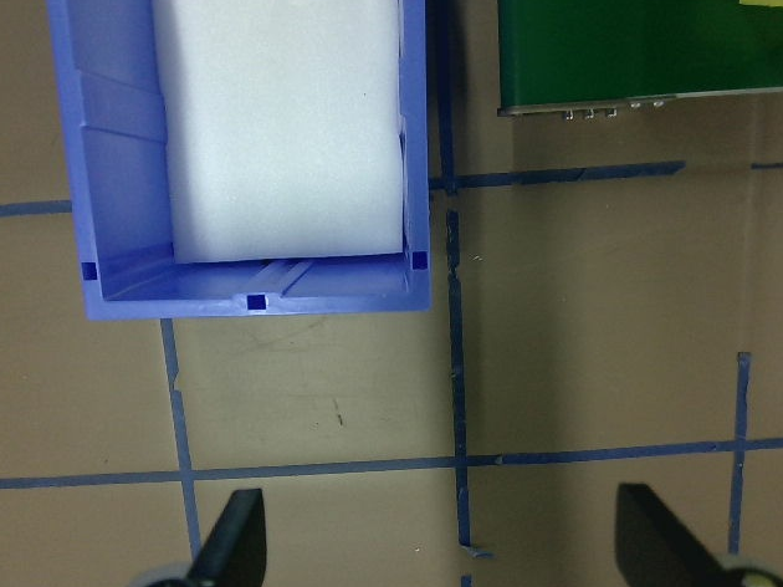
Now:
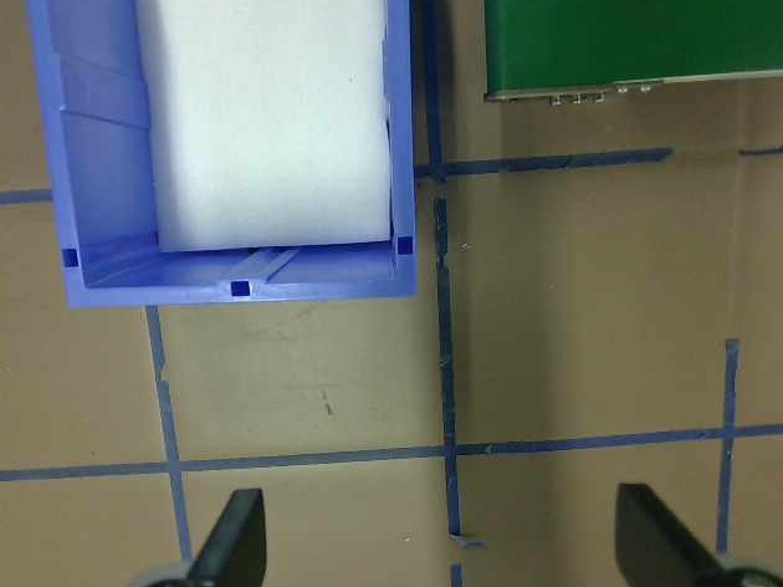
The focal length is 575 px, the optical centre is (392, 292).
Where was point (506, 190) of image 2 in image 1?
[518, 203]
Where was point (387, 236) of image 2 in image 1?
[399, 249]
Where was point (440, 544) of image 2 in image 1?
[450, 554]
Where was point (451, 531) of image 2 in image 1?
[461, 542]
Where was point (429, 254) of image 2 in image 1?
[441, 266]
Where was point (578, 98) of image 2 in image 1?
[591, 113]
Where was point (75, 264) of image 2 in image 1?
[94, 277]
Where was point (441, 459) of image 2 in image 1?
[452, 470]
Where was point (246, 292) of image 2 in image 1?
[262, 306]
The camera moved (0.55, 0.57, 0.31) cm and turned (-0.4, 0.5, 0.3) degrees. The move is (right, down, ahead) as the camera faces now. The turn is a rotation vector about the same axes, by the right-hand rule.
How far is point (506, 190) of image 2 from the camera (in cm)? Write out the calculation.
Same point in image 1: (518, 203)
Lens distortion: small
With the camera's turn undone = (518, 203) rotated by (0.4, -0.5, -0.3) degrees = (512, 198)
Parallax in y = 198 - 190 = 8 px, too small to triangulate
Estimated depth ≈ 44.0 cm
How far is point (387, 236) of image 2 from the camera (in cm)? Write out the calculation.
Same point in image 1: (399, 249)
Lens distortion: small
With the camera's turn undone = (399, 249) rotated by (0.4, -0.5, -0.3) degrees = (394, 245)
Parallax in y = 245 - 236 = 9 px, too small to triangulate
Estimated depth ≈ 43.4 cm
